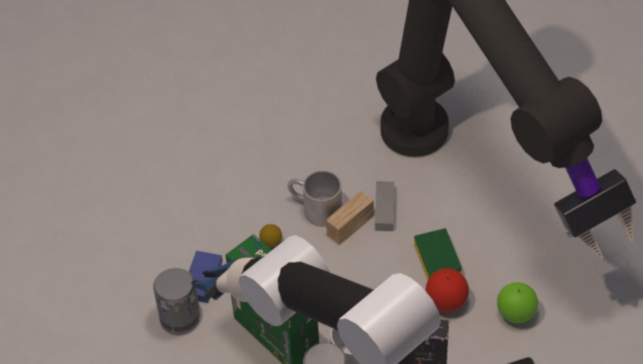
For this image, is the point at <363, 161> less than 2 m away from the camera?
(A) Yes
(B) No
B
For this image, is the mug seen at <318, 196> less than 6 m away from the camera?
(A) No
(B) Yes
B
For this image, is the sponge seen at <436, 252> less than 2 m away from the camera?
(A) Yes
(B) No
B
